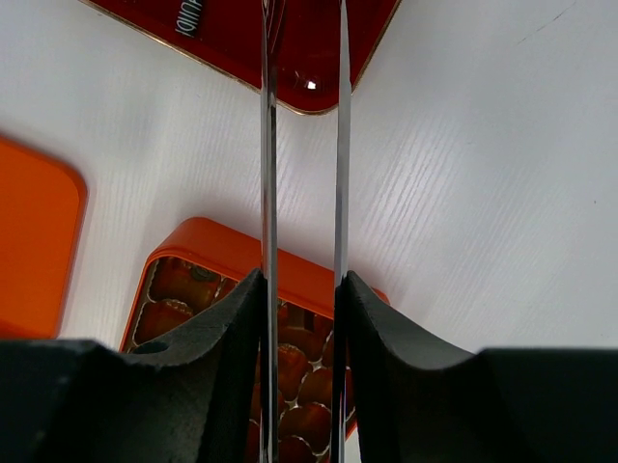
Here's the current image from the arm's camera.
[request] To bring the red tray at pixel [224, 28] to the orange lid at pixel [42, 190], is the motion to the right or to the left in the image?
[reply] left
[request] Advancing 20 centimeters: do the gripper fingertips pass the orange lid at pixel [42, 190]? True or false?
[reply] True.
[request] Is the orange lid at pixel [42, 190] down or up from the red tray at pixel [224, 28] as it appears in the image?
[reply] down
